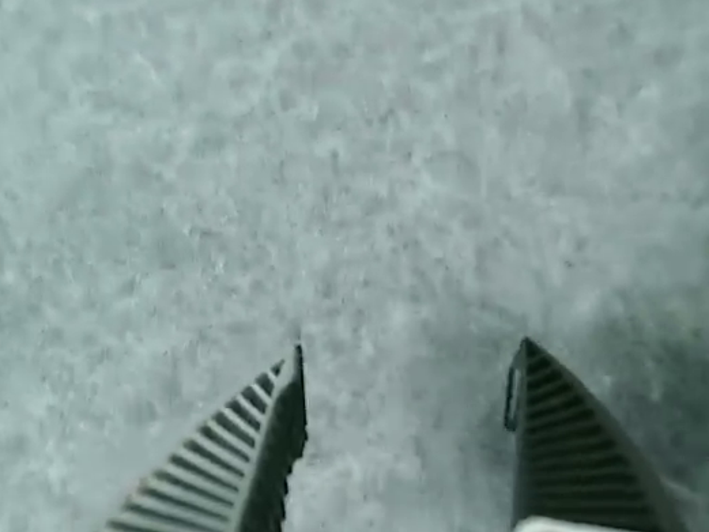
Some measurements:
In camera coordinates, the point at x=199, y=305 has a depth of 7.7 in.
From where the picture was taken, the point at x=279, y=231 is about 7.7 in away.
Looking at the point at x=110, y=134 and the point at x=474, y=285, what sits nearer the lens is the point at x=474, y=285.
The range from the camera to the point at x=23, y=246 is 9.0 in.
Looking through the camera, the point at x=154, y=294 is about 8.0 in away.
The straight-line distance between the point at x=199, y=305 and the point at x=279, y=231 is 1.4 in.
